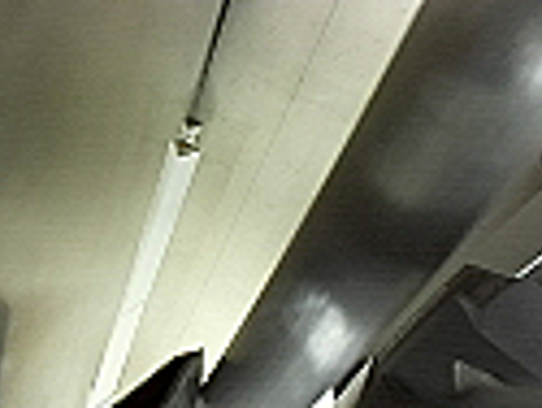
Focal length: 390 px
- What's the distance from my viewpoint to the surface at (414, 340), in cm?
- Approximately 53.9 cm.
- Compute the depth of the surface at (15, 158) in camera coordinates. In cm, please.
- Approximately 18.2 cm.
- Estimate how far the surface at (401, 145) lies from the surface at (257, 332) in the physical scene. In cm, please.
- Approximately 8.2 cm.
